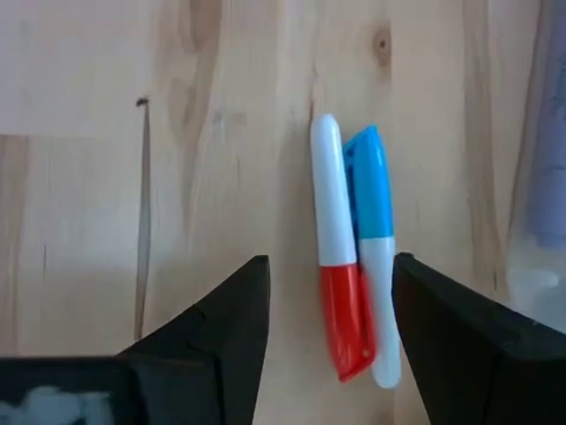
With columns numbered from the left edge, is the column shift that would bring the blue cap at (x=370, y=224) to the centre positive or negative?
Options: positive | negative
negative
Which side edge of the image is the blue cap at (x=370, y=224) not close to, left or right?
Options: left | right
left
